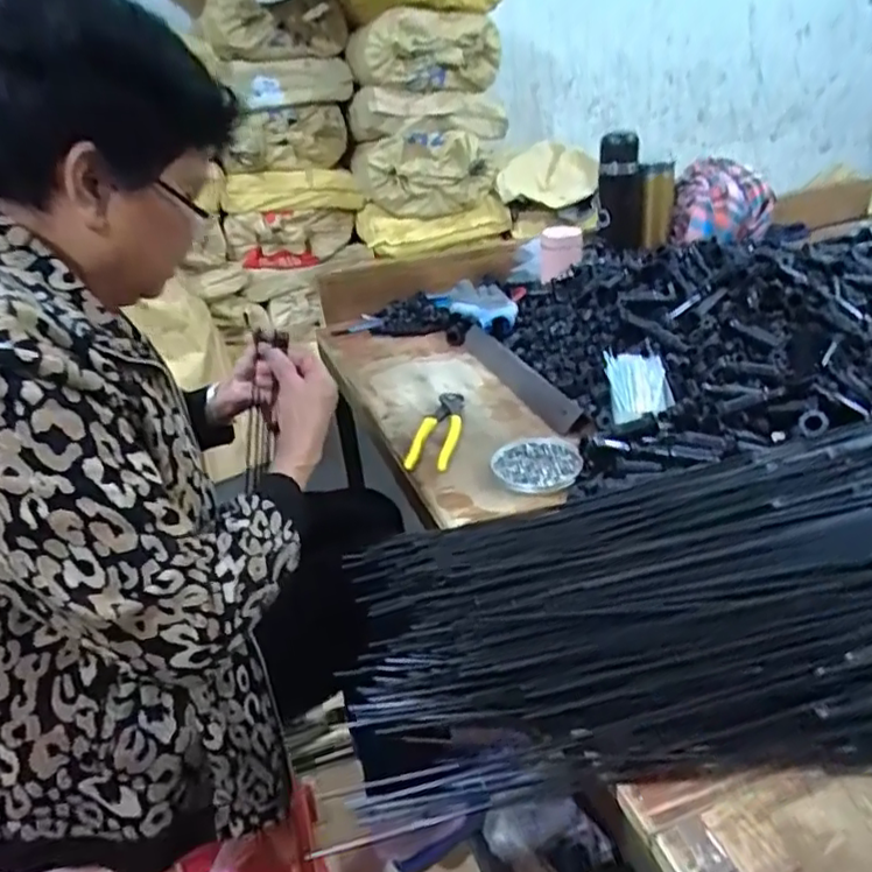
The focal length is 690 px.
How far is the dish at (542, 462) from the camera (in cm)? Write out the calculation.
Edges: (490, 468), (583, 462)
Physical size: about 9.5 cm
Size in pixels = sqrt((583 - 490)^2 + (468 - 462)^2) = 93 px
Distance = focal length * physical size / size in pixels = 690 * 9.5 / 93 = 70.5 cm
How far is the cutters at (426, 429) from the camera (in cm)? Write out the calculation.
Edges: (445, 392), (411, 472)
Physical size: about 9.8 cm
Size in pixels = sqrt((445 - 411)^2 + (472 - 392)^2) = 87 px
Distance = focal length * physical size / size in pixels = 690 * 9.8 / 87 = 77.7 cm
